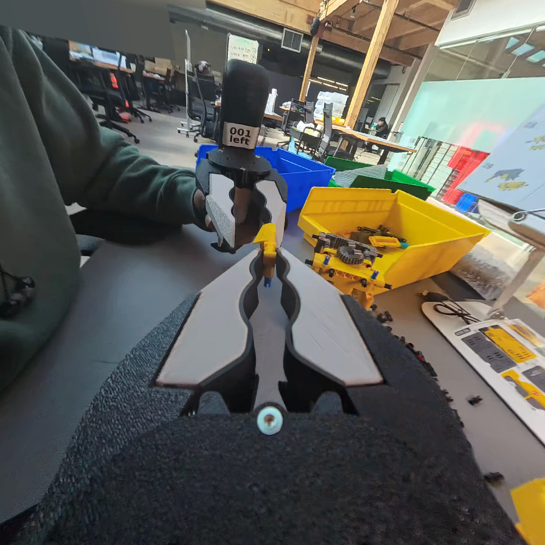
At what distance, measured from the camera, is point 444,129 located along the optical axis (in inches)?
174.66

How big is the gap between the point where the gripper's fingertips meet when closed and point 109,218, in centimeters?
33.9

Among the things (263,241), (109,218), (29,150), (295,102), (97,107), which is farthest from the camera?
(295,102)

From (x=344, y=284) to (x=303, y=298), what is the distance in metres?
0.151

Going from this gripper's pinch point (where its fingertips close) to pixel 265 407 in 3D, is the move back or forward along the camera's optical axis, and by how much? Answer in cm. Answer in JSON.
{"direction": "back", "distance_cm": 9.8}

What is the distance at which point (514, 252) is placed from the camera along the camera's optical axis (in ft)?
9.553

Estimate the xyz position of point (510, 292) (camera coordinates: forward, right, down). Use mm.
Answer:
(330, 343, 29)

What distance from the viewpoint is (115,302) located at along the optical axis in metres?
0.258

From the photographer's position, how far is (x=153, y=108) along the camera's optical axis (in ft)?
16.286

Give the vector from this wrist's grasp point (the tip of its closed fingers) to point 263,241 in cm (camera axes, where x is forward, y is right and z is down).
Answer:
(0.4, -0.6, -0.7)

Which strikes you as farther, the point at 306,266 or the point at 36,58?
the point at 36,58

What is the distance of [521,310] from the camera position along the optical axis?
428 mm

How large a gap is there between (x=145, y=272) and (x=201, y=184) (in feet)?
0.515

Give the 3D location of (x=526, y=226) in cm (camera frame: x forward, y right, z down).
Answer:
(25.6, 28.5, -5.2)

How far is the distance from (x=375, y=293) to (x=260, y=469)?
0.369 meters

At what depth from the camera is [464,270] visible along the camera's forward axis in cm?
47.0

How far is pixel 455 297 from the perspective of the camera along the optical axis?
0.413 metres

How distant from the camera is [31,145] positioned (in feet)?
0.731

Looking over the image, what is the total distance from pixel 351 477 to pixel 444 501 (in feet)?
0.052

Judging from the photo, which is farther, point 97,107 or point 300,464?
point 97,107

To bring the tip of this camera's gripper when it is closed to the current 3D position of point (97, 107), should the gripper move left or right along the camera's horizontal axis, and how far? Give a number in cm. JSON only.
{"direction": "left", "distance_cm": 267.5}

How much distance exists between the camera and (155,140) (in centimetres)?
354.9

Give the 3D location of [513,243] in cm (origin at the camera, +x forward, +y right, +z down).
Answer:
(307.2, 323.2, -38.7)

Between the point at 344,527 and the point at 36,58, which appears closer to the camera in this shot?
the point at 344,527

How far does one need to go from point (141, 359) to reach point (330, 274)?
181 mm

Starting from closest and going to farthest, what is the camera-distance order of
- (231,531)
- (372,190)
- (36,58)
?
(231,531), (36,58), (372,190)

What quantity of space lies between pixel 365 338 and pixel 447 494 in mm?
39
